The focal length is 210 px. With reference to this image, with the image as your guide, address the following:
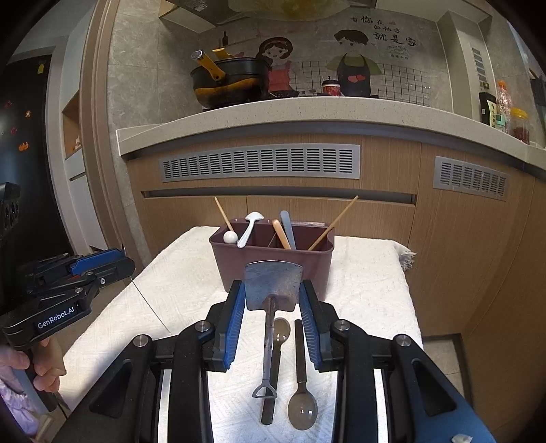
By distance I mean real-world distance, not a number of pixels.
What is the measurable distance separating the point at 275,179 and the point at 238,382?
17.32 inches

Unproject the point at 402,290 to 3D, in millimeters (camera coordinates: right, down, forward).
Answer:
(236, 107, 315)

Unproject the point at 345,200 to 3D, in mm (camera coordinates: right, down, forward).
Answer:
(177, -74, 482)

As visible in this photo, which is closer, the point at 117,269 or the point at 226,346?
the point at 226,346

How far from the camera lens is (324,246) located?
331 millimetres

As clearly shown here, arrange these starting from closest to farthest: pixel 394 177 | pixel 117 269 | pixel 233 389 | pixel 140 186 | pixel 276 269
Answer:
pixel 276 269 < pixel 117 269 < pixel 233 389 < pixel 394 177 < pixel 140 186

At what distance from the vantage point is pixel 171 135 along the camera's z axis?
20.12 inches

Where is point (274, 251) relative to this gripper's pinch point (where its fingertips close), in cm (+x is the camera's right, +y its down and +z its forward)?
(0.3, -0.9, 15.9)

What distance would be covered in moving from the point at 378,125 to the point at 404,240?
0.297 meters

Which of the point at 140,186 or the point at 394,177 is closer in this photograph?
the point at 394,177

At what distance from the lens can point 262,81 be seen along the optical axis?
0.633 m

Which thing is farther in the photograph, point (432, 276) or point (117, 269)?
point (432, 276)

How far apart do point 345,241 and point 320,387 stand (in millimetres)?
361

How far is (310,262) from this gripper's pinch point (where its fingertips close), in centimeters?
16.2

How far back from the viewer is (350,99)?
352 mm

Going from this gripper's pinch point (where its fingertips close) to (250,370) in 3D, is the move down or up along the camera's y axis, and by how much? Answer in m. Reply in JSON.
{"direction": "down", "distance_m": 0.139}

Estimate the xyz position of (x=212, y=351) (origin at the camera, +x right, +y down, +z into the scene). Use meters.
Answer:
(-0.022, 0.045, 0.067)

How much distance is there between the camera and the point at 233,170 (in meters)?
0.533

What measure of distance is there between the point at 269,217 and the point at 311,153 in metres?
0.206

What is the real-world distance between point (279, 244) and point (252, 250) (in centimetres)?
7.1

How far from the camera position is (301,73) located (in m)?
0.807

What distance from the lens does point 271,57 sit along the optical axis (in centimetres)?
80.0

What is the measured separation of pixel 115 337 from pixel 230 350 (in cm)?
33.2

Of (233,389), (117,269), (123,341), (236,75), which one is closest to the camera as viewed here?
(117,269)

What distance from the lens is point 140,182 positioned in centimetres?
66.0

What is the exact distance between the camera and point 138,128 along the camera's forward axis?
2.143 ft

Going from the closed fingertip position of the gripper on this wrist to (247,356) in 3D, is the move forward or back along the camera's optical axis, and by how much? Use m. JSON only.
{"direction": "forward", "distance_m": 0.113}
